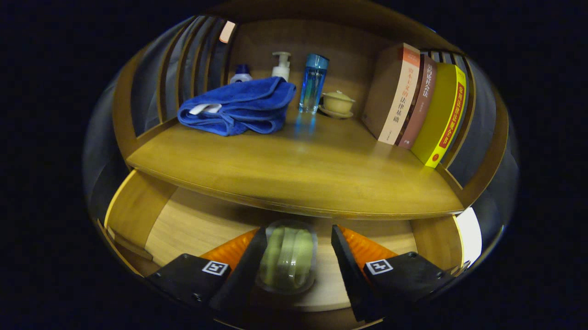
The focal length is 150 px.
What distance separates the folded blue towel from the camera?
It's about 181 millimeters away.
Of the point at 308,189 and the point at 416,123, which one is farther from the camera?
The point at 416,123 lies farther out.
What is the depth value of the drawer @ 193,224?
182 millimeters or so.
